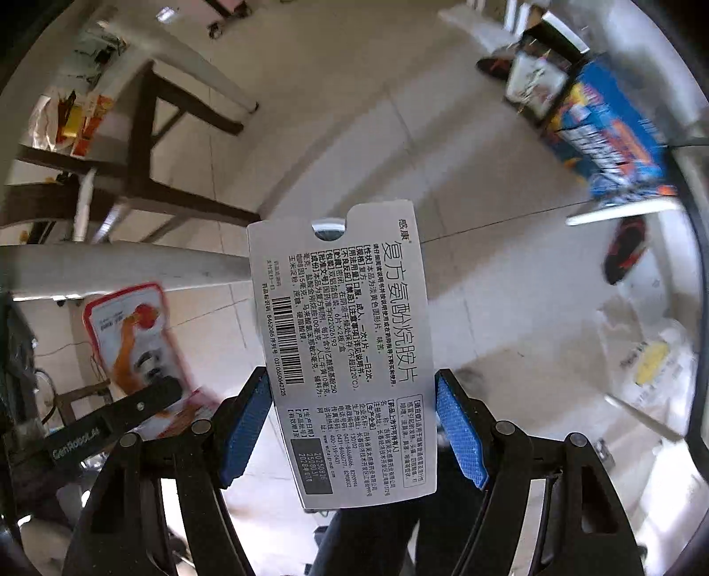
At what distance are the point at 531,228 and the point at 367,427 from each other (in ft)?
1.891

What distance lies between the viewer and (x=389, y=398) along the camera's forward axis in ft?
0.350

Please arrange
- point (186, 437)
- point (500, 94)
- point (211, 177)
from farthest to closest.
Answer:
point (211, 177)
point (500, 94)
point (186, 437)

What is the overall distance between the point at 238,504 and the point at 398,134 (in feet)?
4.465

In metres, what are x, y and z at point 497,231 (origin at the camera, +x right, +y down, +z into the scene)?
(0.308, -0.151, 0.506)

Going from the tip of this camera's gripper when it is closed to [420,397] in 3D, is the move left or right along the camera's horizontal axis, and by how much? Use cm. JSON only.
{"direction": "right", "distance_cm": 2.8}

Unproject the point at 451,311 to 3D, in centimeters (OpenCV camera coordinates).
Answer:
(20.8, 1.9, 54.9)

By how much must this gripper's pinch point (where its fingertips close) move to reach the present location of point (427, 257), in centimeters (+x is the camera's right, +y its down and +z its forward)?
(15.8, -13.2, 42.5)

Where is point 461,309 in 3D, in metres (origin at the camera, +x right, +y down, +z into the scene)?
(0.230, 0.014, 0.543)

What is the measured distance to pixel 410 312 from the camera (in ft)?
0.365

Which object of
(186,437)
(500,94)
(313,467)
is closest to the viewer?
(186,437)

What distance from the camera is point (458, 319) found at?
1.790 ft

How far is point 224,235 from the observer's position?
70.2 centimetres

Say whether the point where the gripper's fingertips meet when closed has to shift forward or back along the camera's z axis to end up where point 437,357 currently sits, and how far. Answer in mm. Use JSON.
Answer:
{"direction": "forward", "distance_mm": 434}

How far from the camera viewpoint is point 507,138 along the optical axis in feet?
1.542

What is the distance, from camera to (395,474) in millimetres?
106

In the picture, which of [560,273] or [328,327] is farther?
[560,273]

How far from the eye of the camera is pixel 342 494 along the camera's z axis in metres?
0.106

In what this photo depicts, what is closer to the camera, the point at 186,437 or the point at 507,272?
the point at 186,437

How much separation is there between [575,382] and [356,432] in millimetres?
658

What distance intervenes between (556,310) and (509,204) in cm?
25.6

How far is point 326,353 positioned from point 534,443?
8.3 cm

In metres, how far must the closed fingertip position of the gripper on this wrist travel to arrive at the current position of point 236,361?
0.694

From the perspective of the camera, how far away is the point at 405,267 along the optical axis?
0.112 metres

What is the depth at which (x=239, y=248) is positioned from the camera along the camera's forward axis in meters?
0.689

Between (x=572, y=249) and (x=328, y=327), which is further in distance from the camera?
(x=572, y=249)

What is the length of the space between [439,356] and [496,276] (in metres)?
0.211
